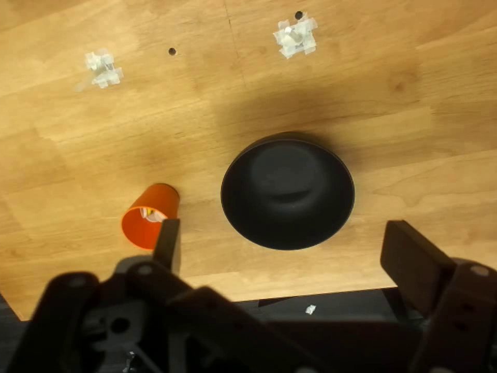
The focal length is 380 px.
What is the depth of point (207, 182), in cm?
57.7
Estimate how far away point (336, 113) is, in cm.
49.4
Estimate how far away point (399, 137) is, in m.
0.49
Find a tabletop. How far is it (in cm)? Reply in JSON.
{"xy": [42, 124], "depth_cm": 57.0}
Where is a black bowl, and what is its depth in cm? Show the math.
Location: (287, 194)
Edges: (234, 159), (340, 228)
Span in the image = √((340 − 234)² + (228 − 159)²) = 126 px
Physical span ≈ 17.0 cm
Distance = focal length × physical span ÷ span in the image = 380 × 17.0 ÷ 126 = 51.3 cm
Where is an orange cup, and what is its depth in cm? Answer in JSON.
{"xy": [159, 199], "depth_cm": 54.0}
